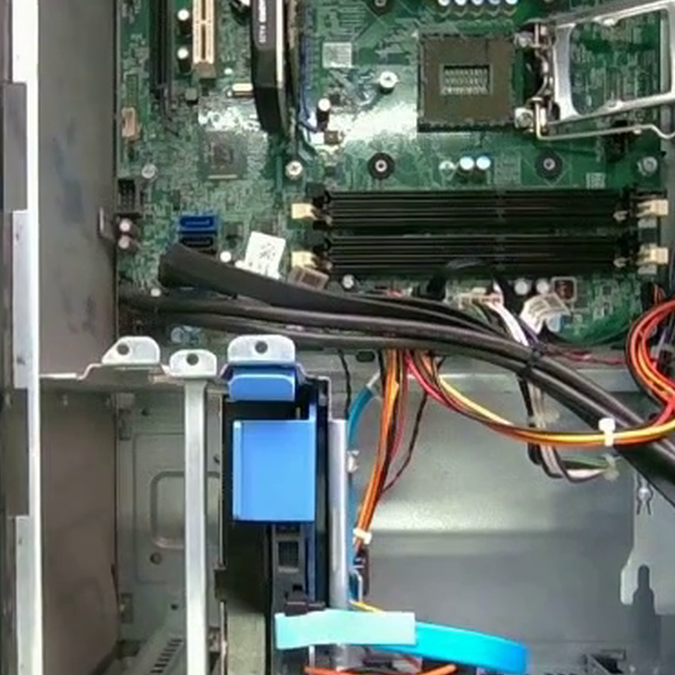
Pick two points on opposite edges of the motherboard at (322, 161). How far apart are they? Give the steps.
Real size ~ 24.5 cm
Edge pixels: (119, 161), (663, 161)
Size in the image = 663 - 119 = 544 px
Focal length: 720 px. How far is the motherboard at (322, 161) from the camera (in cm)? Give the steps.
Distance = focal length * real size / size in the image = 720 * 24.5 / 544 = 32.4 cm
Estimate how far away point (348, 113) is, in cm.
32.5
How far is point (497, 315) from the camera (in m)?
0.290
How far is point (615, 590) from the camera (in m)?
0.340
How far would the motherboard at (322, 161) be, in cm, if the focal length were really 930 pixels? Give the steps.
Distance = focal length * real size / size in the image = 930 * 24.5 / 544 = 41.9 cm
